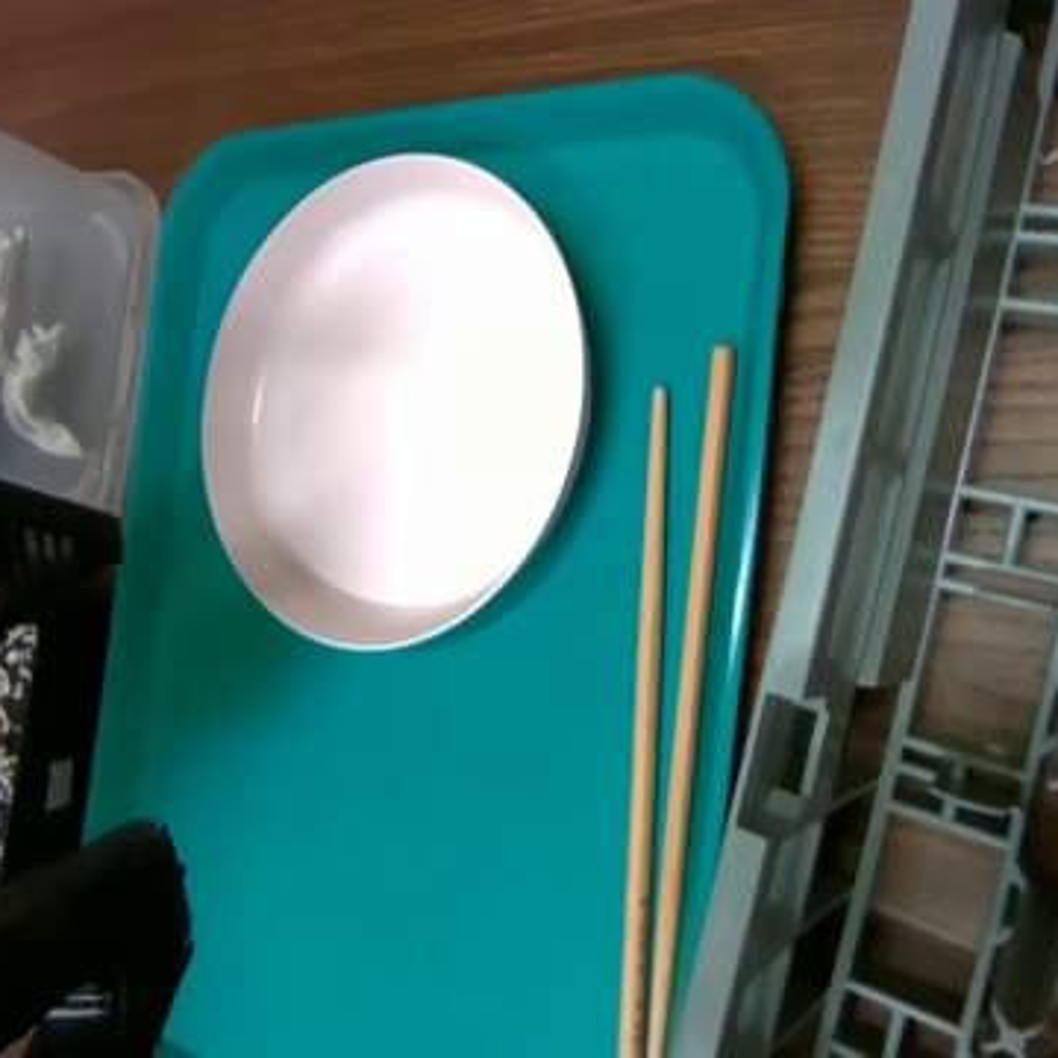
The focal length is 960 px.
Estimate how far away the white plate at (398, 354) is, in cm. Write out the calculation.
Physical size ≈ 18.2 cm
Opposite edges: (395, 157), (395, 645)
Size in pixels = 645 - 157 = 488 px
Distance = focal length · physical size / size in pixels = 960 · 18.2 / 488 = 35.8 cm
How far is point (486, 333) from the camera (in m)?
0.350
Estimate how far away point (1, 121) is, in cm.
52.8
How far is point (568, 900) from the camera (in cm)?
32.4
